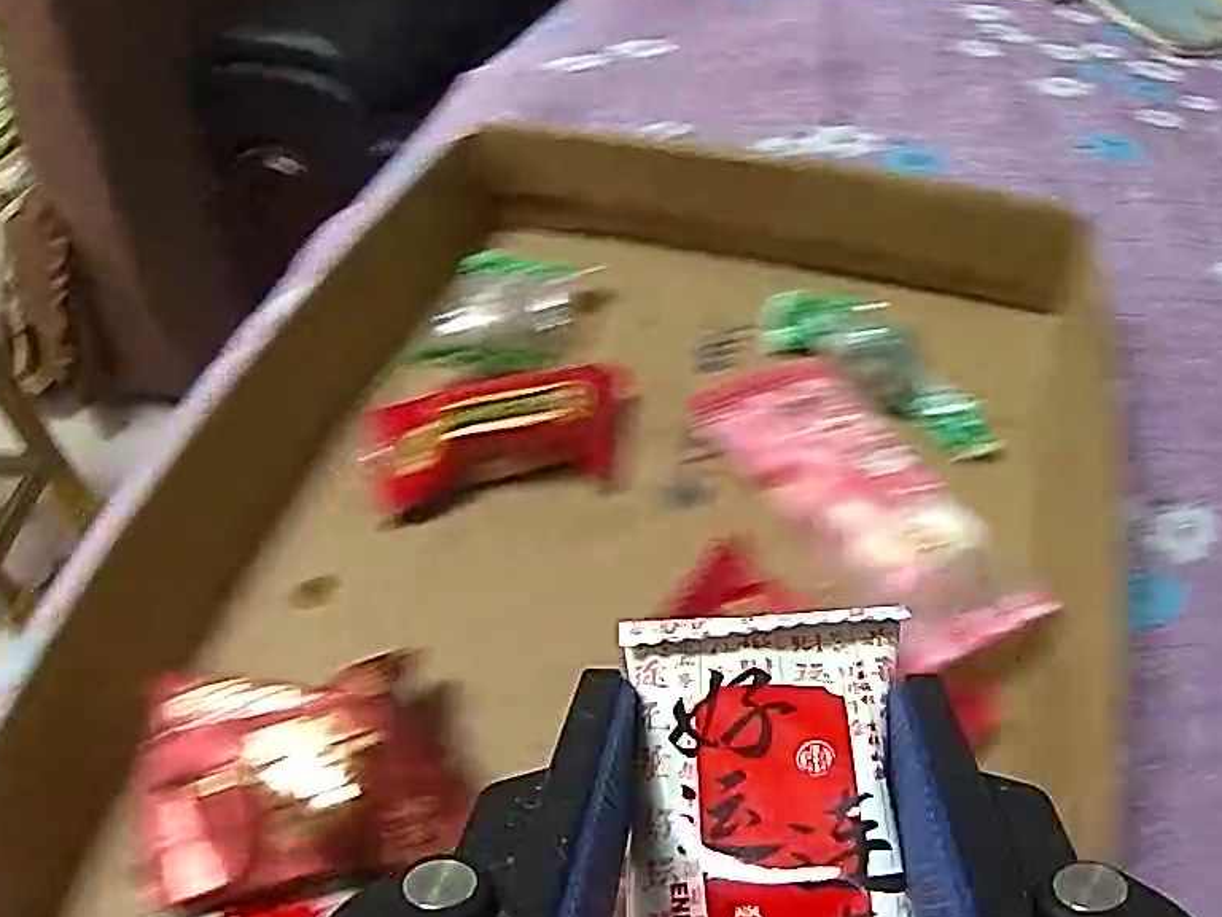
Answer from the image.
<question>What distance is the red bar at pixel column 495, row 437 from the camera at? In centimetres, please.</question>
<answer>23 cm or so.</answer>
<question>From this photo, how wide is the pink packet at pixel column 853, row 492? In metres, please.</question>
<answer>roughly 0.03 m</answer>
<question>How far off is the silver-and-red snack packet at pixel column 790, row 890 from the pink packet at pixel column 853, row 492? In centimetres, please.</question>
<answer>About 12 cm, straight-line.</answer>
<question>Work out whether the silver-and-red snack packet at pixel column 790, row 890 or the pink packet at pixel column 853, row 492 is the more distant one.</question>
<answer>That would be the pink packet.</answer>
